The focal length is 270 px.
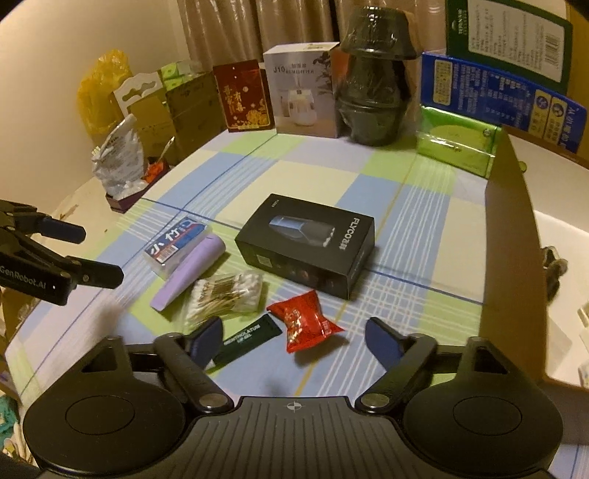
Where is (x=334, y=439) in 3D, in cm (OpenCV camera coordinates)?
(0.8, 3.7, 4.6)

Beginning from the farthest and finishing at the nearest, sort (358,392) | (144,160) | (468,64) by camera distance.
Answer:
(144,160) → (468,64) → (358,392)

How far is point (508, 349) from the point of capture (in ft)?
0.435

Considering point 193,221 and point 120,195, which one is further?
point 120,195

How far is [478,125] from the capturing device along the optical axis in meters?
0.321

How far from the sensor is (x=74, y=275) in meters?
0.139

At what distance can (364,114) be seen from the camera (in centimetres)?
41.1

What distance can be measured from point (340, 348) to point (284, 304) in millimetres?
65

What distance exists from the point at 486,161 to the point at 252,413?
476mm

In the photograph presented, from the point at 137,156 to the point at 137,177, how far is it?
0.093 meters

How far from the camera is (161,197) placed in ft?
1.467

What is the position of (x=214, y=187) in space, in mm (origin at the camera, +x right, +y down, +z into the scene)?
(-130, -113, 438)

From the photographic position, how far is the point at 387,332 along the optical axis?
0.107 metres

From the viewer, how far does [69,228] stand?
0.200m

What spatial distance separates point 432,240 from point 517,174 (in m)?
0.134

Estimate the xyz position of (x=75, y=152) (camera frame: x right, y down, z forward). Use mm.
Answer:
(-1278, -605, 1161)

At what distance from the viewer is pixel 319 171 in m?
0.427

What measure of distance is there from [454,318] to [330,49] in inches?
17.61

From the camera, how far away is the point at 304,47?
39.9 cm

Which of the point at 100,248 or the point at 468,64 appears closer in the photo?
the point at 468,64

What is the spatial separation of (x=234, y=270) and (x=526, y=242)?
0.958 feet

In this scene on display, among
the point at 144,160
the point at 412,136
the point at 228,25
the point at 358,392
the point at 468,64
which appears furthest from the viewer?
the point at 228,25

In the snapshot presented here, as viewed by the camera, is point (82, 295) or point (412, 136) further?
point (412, 136)
